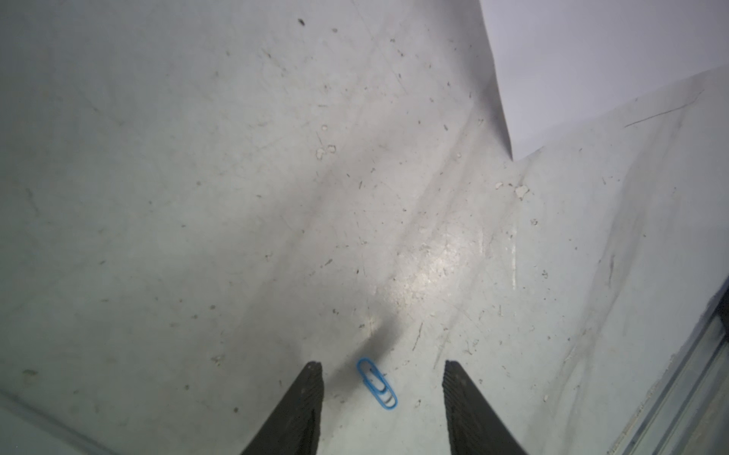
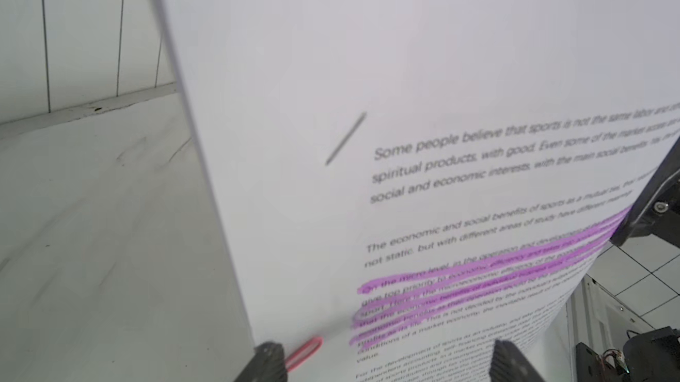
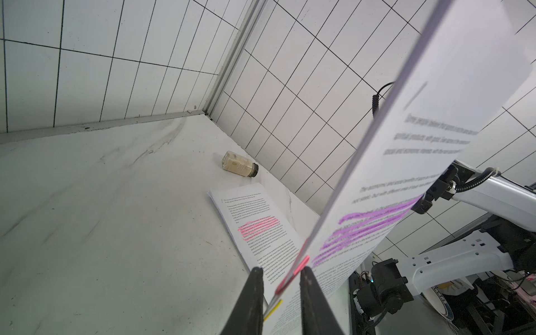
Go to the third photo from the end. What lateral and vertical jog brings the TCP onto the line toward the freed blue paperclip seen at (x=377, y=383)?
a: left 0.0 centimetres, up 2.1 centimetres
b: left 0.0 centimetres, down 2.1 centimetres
b
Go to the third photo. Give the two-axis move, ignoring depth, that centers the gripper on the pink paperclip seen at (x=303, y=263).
Right 1.2 centimetres, up 0.8 centimetres.
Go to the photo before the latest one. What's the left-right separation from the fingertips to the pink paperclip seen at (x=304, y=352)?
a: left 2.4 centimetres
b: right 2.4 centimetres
a
